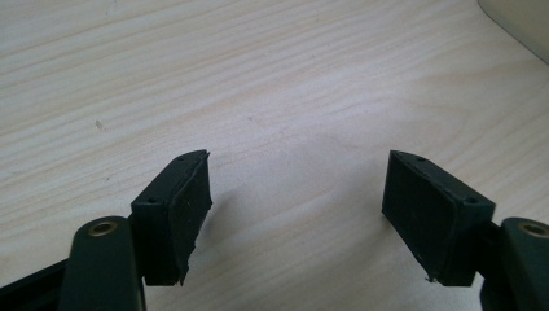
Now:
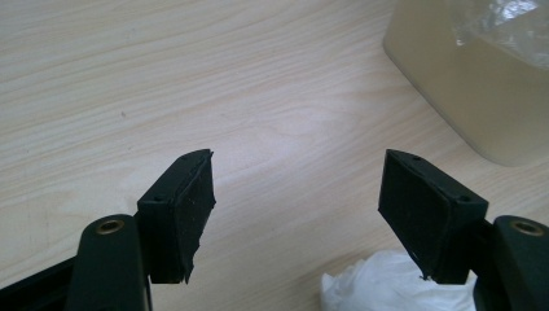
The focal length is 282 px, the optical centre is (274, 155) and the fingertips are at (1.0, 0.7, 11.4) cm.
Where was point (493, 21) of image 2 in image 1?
out of view
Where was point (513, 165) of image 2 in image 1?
out of view
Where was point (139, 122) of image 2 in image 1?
[122, 136]
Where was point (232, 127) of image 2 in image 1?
[267, 137]
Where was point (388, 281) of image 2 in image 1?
out of view
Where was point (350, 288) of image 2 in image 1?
out of view
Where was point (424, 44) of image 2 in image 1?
out of view
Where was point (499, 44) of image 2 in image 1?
out of view
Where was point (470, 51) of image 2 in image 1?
out of view
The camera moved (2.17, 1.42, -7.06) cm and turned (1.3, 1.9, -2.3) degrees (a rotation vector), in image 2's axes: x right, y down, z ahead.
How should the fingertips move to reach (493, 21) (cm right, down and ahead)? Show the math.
Same point in image 1: out of view, so can't triangulate
Depth by eye ≈ 12.2 cm
Right of the camera ≈ 9.6 cm
Down from the camera ≈ -5.9 cm
Offset = (right, down, depth) - fingertips = (9.6, -5.9, 12.2) - (1.0, 0.7, 11.4) = (8.6, -6.6, 0.8) cm
Between the fingers? no
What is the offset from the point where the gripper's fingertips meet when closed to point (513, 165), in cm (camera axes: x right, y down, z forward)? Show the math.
Same point in image 1: out of view, so can't triangulate
Depth by eye ≈ 17.9 cm
Right of the camera = (x - centre x) × depth / focal length = (513 - 274) × 17.9 / 282 = 15.2 cm
Down from the camera = (y - centre y) × depth / focal length = (165 - 155) × 17.9 / 282 = 0.6 cm
Offset = (right, down, depth) - fingertips = (15.2, 0.6, 17.9) - (1.0, 0.7, 11.4) = (14.2, -0.1, 6.5) cm
Between the fingers? no
